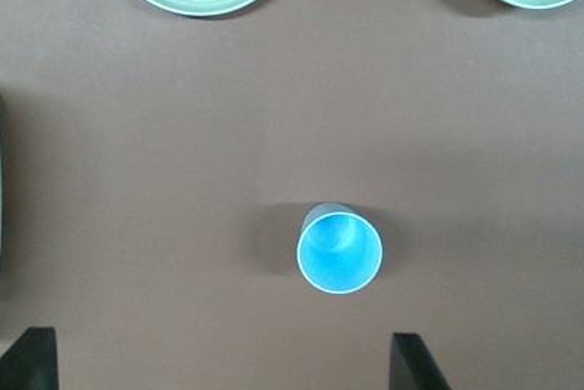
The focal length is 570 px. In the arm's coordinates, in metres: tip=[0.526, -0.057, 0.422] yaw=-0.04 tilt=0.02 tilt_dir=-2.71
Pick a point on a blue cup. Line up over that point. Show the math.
Blue cup: pixel (337, 244)
Where the gripper would land: (259, 168)
Gap right in the picture ~ 0.080 m
Gap up in the picture ~ -0.080 m
Picture right, in the arm's axes = (cos(yaw), sin(yaw)) = (cos(-0.04), sin(-0.04)) = (0.999, -0.040)
Picture up, in the arm's axes = (-sin(yaw), cos(yaw)) = (0.040, 0.999)
Move = gap right * picture right + gap up * picture up = 0.080 * (0.999, -0.040) + (-0.080) * (0.040, 0.999) = (0.077, -0.083) m
Target = tip + move = (0.526, -0.057) + (0.077, -0.083) = (0.603, -0.140) m
Length of the move = sqrt(0.077**2 + (-0.083)**2) = 0.113 m
Lined up before moving (within 0.02 m)? 0.113 >= 0.02, so no
